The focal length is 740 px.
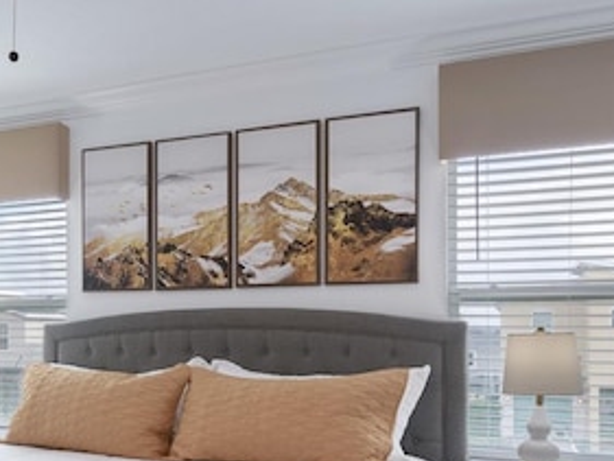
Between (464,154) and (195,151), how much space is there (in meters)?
1.30

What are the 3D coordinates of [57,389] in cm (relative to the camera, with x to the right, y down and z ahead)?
(-110, 70, 310)

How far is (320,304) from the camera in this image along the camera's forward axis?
362cm

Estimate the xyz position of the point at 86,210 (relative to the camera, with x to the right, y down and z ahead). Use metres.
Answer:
(-1.22, -0.12, 4.00)

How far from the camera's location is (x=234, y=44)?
3494 mm

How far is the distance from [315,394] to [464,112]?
143cm

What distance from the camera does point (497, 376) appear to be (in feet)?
11.2

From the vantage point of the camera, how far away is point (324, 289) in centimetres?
363

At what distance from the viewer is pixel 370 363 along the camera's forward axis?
3.38 meters

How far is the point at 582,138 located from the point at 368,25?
0.99 metres

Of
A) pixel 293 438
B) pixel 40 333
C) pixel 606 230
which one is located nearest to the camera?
pixel 293 438

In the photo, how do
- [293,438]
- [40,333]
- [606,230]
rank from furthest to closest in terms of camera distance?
[40,333] → [606,230] → [293,438]

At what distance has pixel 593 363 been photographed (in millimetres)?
3334

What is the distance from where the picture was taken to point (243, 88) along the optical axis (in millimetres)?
3841

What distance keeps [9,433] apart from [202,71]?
6.57 ft

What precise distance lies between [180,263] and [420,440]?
57.8 inches

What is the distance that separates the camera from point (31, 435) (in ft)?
9.79

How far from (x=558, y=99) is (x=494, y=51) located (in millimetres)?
351

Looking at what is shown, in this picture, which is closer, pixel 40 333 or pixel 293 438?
pixel 293 438

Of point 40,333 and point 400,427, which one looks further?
point 40,333

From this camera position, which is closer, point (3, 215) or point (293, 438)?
point (293, 438)

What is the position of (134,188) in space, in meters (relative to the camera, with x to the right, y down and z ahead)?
(-0.93, -0.23, 3.94)

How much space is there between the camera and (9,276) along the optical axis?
4170mm
